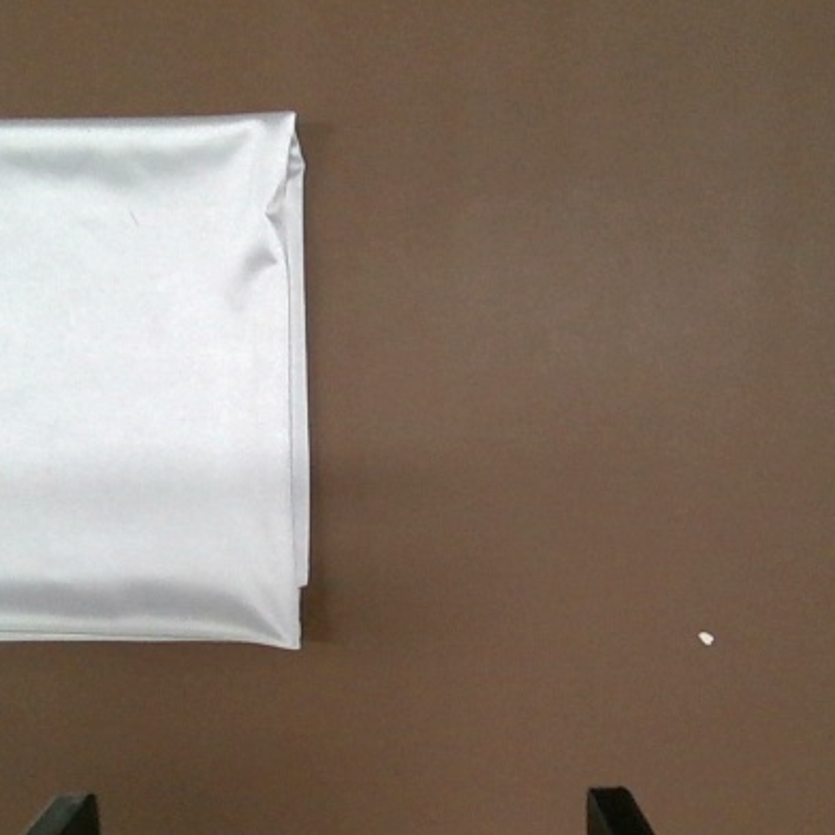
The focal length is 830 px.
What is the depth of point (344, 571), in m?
0.571
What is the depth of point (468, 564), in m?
0.566
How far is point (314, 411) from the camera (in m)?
0.556
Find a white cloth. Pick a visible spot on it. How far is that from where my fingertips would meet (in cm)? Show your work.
Where the fingertips would meet: pixel (345, 799), depth ≈ 16.4 cm
White cloth: pixel (7, 344), depth ≈ 55.3 cm
Ahead = object depth - fingertip depth = 55.3 - 16.4 = 38.9 cm
Right of the fingertips ≈ -25.3 cm
Down from the fingertips ≈ -16.3 cm
Distance = √(ahead² + right² + down²) = √(38.9² + (-25.3)² + (-16.3)²) = 49.2 cm
